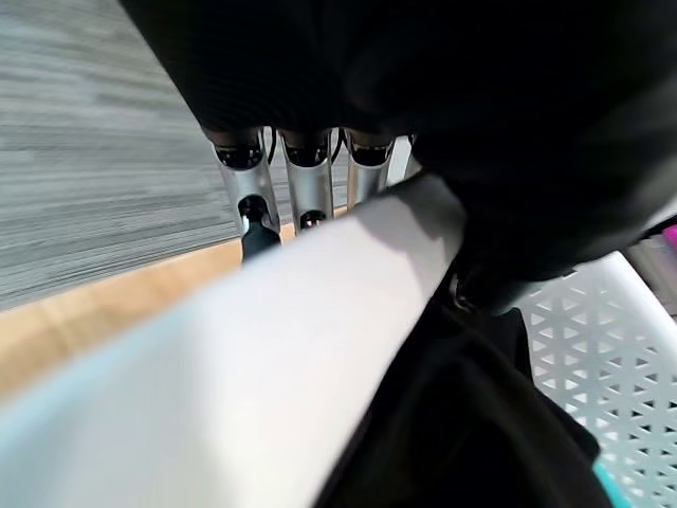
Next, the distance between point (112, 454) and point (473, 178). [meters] I'd say 0.076 meters.
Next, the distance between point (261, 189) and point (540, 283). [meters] I'd say 0.092 meters.
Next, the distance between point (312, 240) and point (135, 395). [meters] I'd say 0.043 meters.
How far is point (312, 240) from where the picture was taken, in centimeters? Its depth is about 7.4 centimeters.
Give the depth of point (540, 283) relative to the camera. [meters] About 0.093 meters from the camera.
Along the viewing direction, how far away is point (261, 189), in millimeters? The depth is 114 millimeters.
